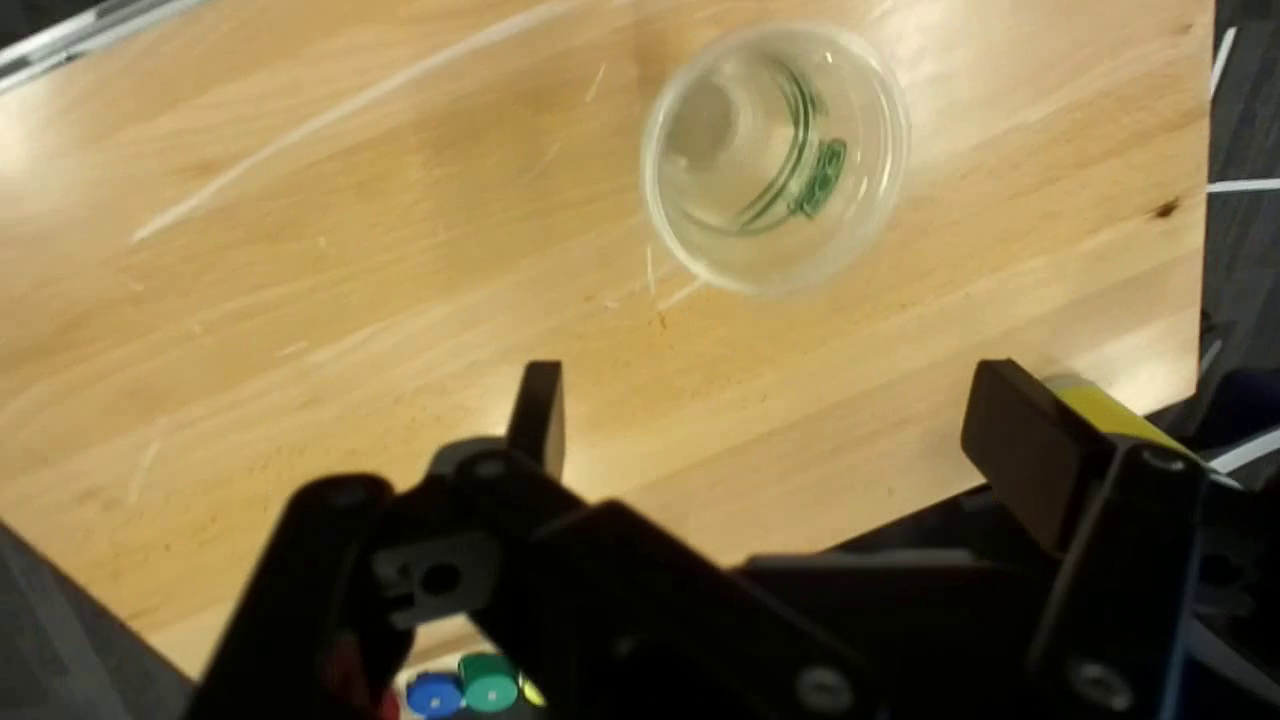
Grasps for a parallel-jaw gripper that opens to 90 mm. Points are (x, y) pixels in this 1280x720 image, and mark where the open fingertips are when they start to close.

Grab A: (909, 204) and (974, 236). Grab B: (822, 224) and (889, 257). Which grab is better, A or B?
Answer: B

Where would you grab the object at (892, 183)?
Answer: [[854, 189], [899, 209]]

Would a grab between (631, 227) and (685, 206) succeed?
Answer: Yes

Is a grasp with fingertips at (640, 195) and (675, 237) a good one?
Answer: No

